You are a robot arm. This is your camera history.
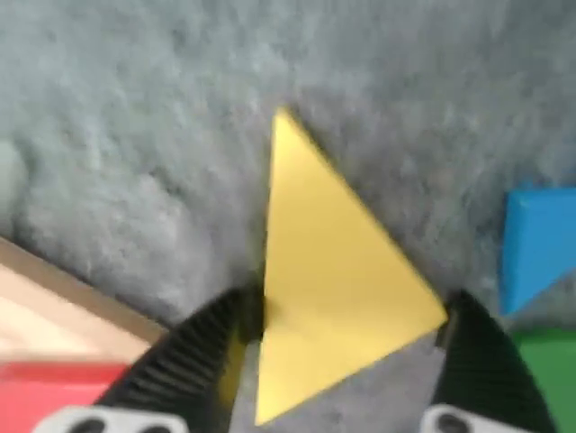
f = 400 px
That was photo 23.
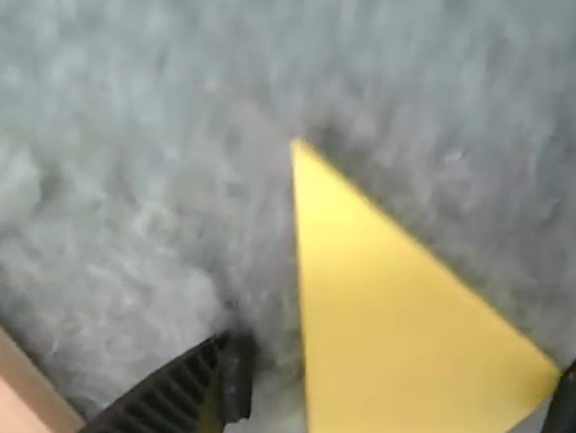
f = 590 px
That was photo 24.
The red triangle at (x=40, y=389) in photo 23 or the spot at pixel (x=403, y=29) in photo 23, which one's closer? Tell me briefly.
The spot at pixel (x=403, y=29) in photo 23.
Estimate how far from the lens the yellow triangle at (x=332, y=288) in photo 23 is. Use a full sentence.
The yellow triangle at (x=332, y=288) in photo 23 sits about 108 mm away.
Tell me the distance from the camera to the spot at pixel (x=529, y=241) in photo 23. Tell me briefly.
Around 100 mm.
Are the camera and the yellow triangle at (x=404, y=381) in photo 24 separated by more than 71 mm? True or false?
True
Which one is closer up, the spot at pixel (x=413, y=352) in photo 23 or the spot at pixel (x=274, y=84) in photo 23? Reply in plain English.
The spot at pixel (x=274, y=84) in photo 23, by the look of it.
